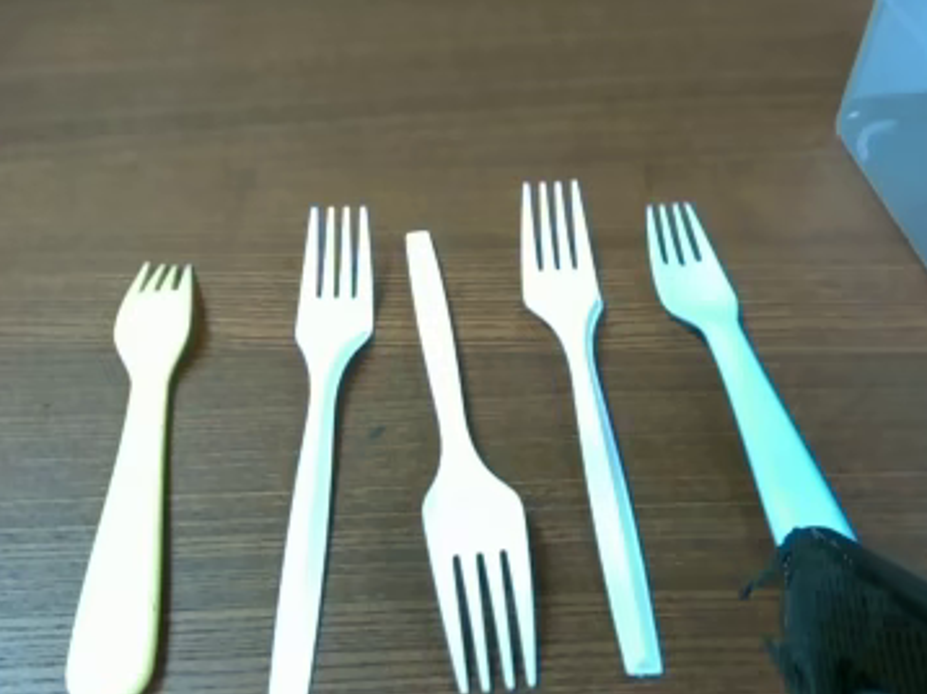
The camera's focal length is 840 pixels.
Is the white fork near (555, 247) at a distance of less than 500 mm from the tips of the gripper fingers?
Yes.
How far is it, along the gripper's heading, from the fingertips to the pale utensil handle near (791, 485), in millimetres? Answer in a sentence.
Projected onto the approach axis, the distance from the fingertips to the pale utensil handle near (791, 485) comes to 116 mm.
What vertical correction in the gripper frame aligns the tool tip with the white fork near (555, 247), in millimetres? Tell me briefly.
Move the gripper 59 mm down.
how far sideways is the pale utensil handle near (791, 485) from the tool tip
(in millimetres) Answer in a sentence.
The left/right displacement of the pale utensil handle near (791, 485) relative to the tool tip is 115 mm to the right.
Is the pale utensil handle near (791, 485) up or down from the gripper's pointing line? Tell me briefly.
It's down.
